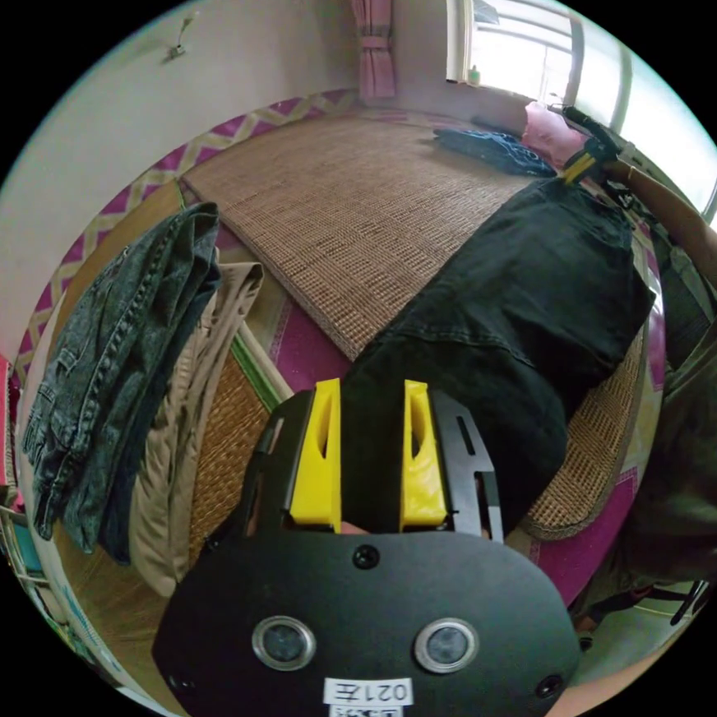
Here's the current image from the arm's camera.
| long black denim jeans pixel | 518,307 |
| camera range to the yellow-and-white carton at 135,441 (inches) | not in view |
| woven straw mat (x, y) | 362,191 |
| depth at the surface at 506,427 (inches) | 7 |
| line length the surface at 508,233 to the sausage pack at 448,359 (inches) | not in frame |
